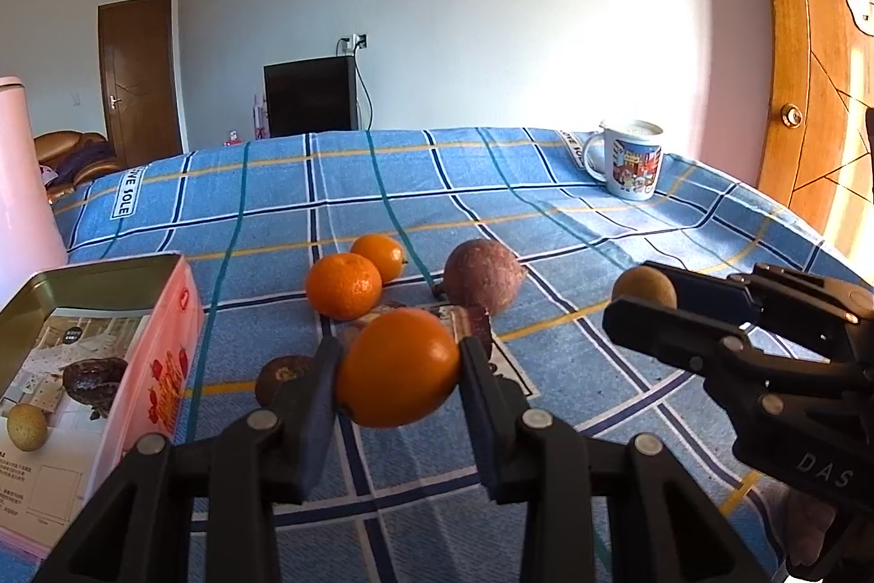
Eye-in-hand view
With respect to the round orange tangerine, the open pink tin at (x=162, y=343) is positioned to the left in the frame.
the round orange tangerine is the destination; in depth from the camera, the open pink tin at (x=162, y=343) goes closer
